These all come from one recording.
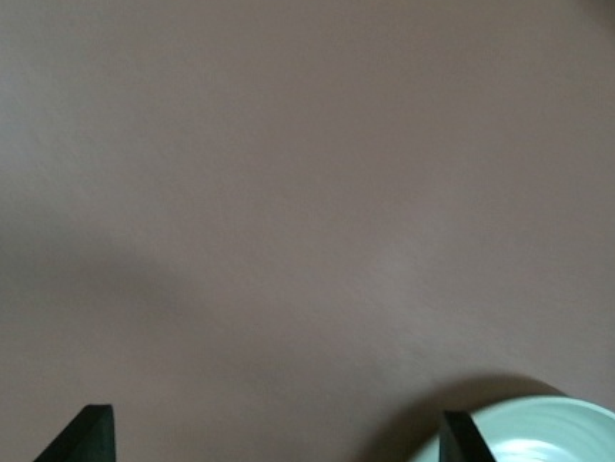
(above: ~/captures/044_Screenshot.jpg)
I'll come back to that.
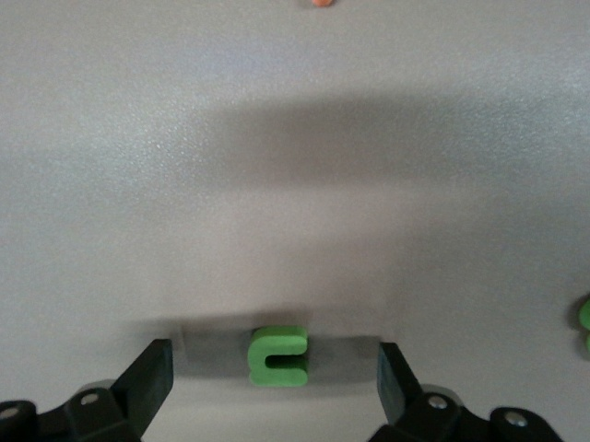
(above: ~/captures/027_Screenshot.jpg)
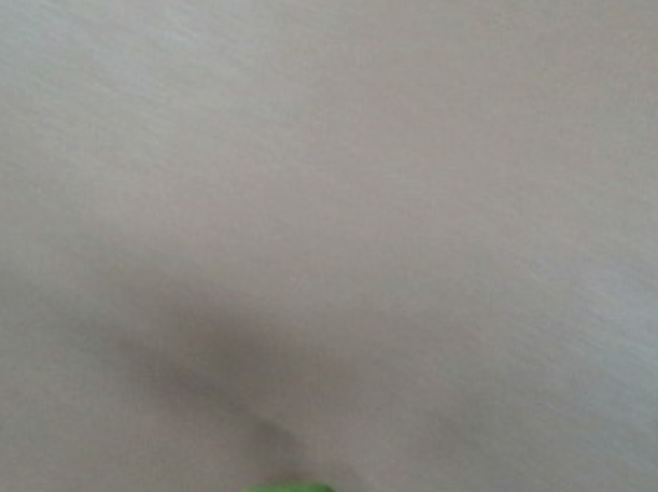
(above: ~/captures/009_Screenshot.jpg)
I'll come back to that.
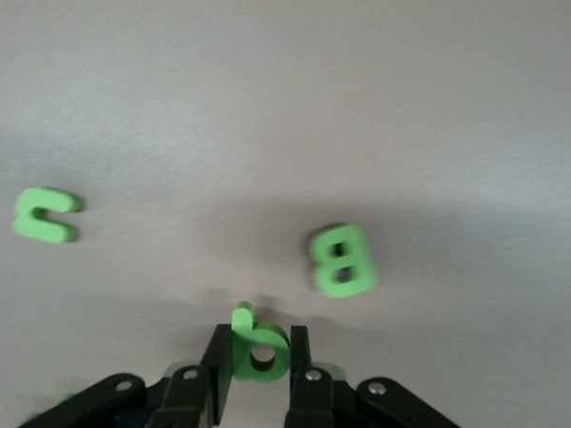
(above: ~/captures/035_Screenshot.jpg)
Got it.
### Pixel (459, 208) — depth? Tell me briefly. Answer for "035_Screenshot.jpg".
Pixel (459, 208) appears at a camera distance of 17.3 centimetres.

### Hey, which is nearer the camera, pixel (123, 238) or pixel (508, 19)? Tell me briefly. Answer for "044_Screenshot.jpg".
Of pixel (508, 19) and pixel (123, 238), the one nearer the lens is pixel (123, 238).

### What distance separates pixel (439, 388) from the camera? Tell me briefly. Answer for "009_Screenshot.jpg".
Pixel (439, 388) lies at roughly 17.7 centimetres from the camera.

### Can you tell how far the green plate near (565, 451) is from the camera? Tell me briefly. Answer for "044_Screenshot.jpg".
The estimated depth of the green plate near (565, 451) from the camera is 31.3 centimetres.

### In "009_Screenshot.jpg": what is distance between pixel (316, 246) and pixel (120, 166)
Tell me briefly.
The vector from pixel (316, 246) to pixel (120, 166) has a length of 4.0 centimetres.

